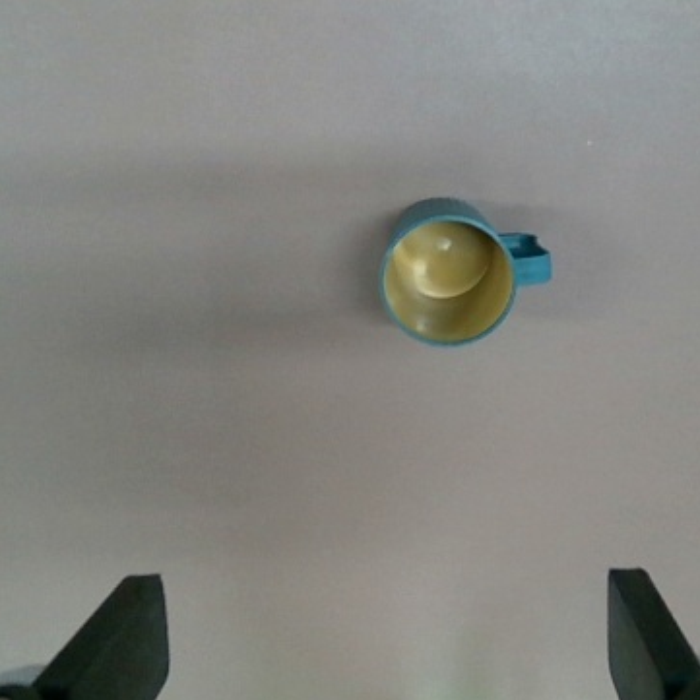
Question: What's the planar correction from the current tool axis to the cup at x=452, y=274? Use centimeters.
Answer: It's 2.5 centimeters to the right and 4.3 centimeters up.

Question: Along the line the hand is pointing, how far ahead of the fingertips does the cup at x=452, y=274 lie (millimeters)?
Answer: Estimated 379 millimeters.

